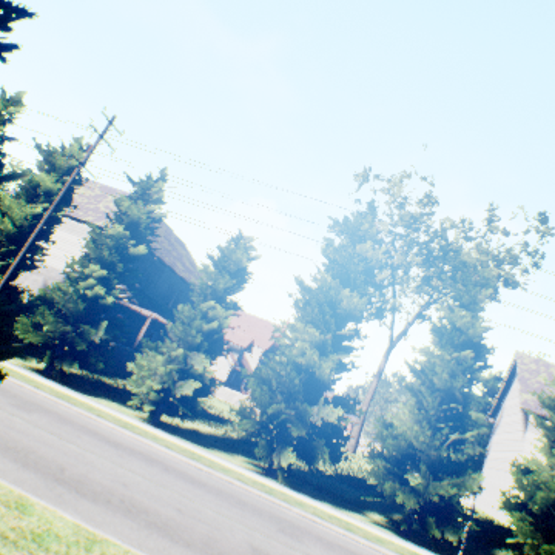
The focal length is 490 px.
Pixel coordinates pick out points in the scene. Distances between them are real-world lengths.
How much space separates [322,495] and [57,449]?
497 inches

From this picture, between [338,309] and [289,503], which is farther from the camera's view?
[338,309]

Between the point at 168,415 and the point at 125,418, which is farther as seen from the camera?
the point at 168,415

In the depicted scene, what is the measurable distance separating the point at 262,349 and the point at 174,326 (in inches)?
1805

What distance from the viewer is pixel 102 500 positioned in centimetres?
968

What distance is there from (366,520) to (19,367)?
49.8ft

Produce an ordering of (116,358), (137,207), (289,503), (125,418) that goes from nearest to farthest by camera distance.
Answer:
(289,503), (125,418), (137,207), (116,358)

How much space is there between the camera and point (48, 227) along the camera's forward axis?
89.5ft

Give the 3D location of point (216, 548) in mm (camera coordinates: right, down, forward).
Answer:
(-981, 4688, 9495)

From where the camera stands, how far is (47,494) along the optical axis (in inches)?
351

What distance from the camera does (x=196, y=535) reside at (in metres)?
9.74

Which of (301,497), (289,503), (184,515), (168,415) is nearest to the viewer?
(184,515)

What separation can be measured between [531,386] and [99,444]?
26.0 metres

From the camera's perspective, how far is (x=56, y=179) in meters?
26.7

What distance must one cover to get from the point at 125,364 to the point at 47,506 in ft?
75.8

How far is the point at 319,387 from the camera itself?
2077cm

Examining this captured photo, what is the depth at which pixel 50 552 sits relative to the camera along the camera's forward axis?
6.57 metres

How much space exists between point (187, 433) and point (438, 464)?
10.9 m

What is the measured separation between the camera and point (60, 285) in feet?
78.5

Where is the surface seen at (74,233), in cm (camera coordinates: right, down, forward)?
(-1300, -307, 3403)

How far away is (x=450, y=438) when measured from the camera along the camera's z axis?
1834 cm

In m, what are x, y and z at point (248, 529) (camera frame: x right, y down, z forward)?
(-0.51, 5.37, 11.53)
